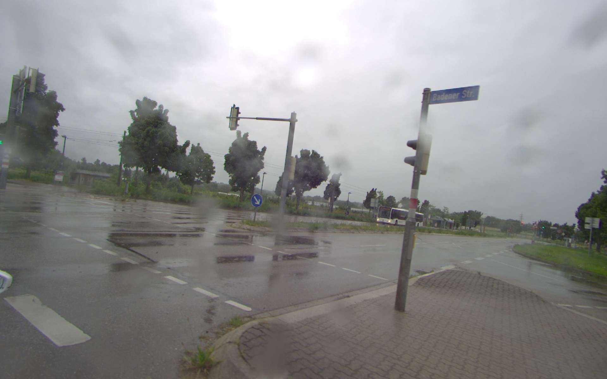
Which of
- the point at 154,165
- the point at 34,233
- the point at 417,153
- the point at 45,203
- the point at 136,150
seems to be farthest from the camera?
the point at 154,165

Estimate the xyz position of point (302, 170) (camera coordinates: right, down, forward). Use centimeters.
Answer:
(-38, -386, 4550)

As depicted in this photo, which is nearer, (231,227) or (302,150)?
(231,227)

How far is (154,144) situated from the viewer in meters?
30.0

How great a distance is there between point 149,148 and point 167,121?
15.9 feet

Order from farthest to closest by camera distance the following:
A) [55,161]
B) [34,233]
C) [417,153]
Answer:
[55,161], [34,233], [417,153]

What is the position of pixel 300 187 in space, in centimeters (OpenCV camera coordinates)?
(-68, -153, 4561)

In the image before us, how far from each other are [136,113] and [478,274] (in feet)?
111

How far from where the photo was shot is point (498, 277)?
33.4ft

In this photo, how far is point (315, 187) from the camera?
1861 inches

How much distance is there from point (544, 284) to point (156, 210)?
17.8 metres

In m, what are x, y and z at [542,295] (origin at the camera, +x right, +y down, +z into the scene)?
(6.20, 2.44, 8.15)

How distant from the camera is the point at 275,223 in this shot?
15131 mm

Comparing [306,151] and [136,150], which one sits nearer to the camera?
[136,150]

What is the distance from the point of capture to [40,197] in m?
15.8

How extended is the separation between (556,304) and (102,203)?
63.8 ft

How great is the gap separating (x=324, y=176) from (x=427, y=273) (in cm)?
3756

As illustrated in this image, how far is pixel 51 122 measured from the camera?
29450 mm

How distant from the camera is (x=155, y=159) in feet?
106

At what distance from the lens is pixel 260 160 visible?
127 feet

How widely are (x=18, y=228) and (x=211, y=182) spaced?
45.8m

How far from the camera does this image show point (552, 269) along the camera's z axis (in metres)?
18.9
